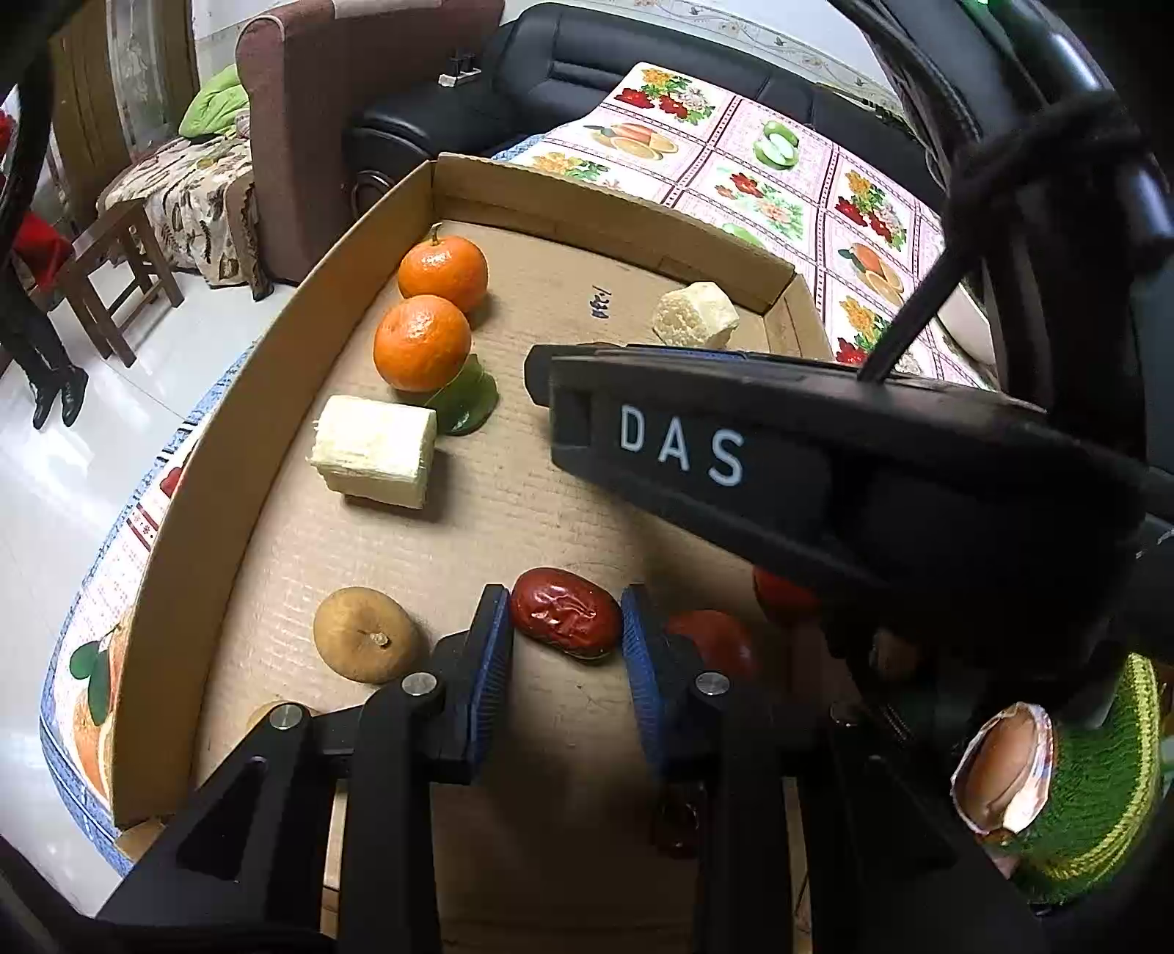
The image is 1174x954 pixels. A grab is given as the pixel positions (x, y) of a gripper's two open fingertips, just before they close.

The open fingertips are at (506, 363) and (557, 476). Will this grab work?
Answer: No

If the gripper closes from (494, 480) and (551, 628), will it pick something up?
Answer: No

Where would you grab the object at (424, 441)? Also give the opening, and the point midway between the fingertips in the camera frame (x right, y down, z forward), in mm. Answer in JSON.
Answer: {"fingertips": [[382, 400], [386, 564]], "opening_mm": 58, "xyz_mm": [-57, -2, 134]}

